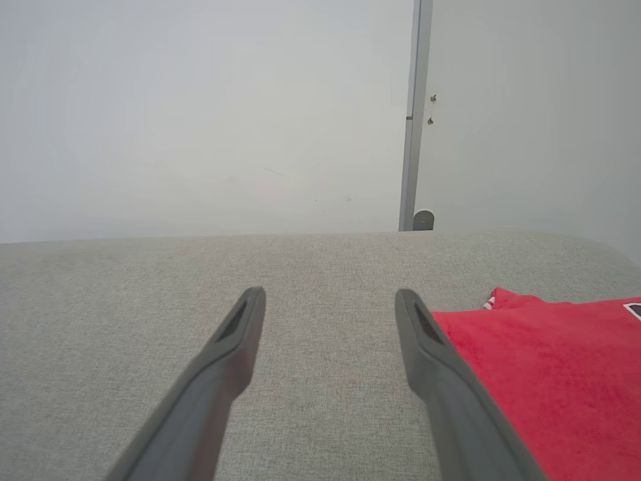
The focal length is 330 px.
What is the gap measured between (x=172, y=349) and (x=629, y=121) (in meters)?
0.852

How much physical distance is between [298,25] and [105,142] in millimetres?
421

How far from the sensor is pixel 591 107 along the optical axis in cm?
59.6

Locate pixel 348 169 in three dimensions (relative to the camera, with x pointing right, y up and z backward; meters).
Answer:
(0.051, 0.133, -0.615)

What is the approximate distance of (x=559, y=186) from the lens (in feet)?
2.234

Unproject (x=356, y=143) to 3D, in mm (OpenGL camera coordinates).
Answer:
(63, 174, -587)

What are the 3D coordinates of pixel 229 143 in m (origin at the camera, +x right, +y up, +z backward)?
(-0.168, 0.179, -0.606)

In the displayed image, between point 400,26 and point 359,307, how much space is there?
436mm

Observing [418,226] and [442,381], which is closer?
[442,381]

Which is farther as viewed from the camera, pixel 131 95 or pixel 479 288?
pixel 131 95

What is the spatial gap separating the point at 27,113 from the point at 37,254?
0.339 m

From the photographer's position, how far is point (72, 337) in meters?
0.294

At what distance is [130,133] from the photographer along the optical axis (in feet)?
1.999

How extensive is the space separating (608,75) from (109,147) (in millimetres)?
935

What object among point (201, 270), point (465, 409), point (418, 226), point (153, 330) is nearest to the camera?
point (465, 409)

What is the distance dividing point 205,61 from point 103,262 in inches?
13.95

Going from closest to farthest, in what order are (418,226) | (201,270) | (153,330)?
(153,330), (201,270), (418,226)

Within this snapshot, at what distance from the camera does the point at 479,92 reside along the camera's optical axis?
1.956 feet

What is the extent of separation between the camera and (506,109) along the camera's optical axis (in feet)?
1.996

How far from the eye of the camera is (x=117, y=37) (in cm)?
52.3

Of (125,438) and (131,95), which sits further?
(131,95)

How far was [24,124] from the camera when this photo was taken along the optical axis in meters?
0.614

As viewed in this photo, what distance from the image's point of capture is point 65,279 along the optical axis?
1.234 ft
